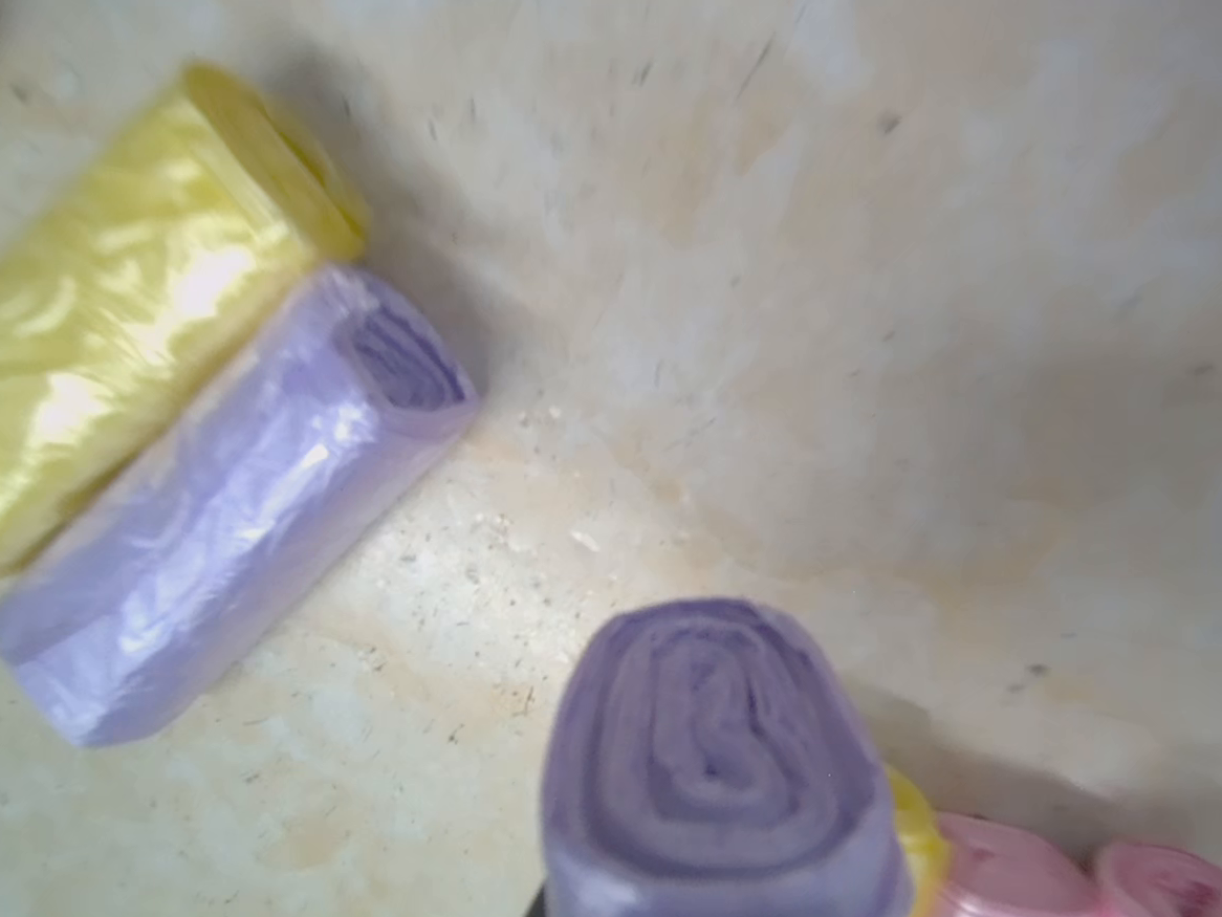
In a horizontally flipped print of this photo, which half, left or right, should you tell a friend to check for the purple roll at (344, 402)?
right

If this photo were flipped horizontally, which side would the purple roll be on, left or right?
right

